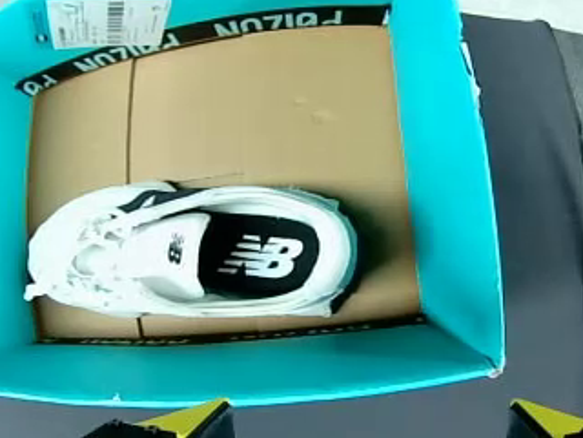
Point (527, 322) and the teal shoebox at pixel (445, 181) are 0.19 m apart.
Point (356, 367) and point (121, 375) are 0.15 m apart.
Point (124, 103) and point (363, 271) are 0.28 m apart.
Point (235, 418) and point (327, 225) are 0.21 m apart.
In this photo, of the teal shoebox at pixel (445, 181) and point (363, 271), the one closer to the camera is the teal shoebox at pixel (445, 181).
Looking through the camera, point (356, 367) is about 0.19 m away.
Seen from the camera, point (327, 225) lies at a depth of 0.21 m.
